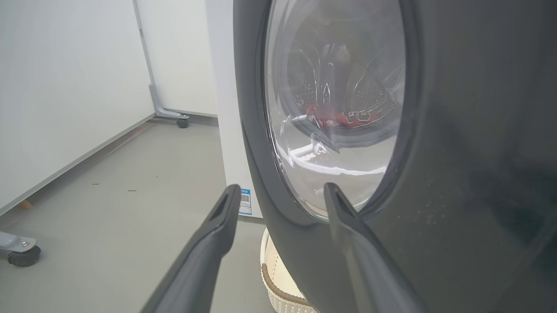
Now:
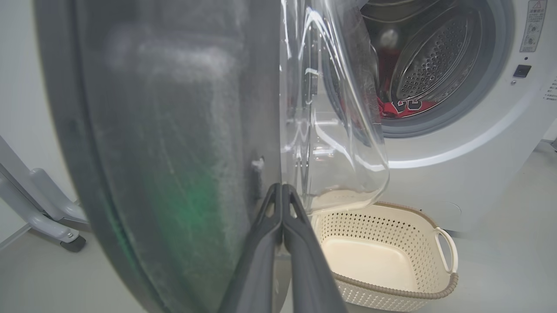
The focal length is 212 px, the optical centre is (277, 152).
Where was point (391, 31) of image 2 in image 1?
[344, 46]
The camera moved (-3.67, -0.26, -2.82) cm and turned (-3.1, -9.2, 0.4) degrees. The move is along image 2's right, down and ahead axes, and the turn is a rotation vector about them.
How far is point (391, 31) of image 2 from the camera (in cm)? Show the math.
In image 1: (344, 46)
Lens distortion: small
With the camera's turn undone = (344, 46) rotated by (3.1, 9.2, -0.4) degrees = (386, 23)
Shift in y = 23 - 31 = -8 px, too small to triangulate
Estimated depth ≈ 62.8 cm
